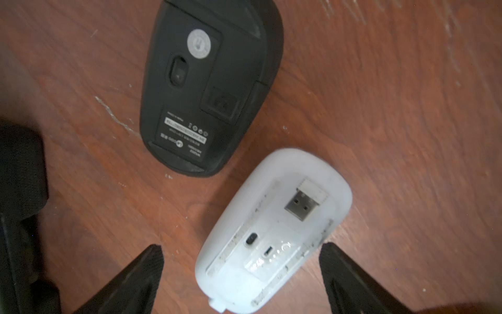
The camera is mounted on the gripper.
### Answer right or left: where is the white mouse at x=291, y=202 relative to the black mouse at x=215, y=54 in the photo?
right

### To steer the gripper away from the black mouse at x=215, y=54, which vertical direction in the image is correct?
down

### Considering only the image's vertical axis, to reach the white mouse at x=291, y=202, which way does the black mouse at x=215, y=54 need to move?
down

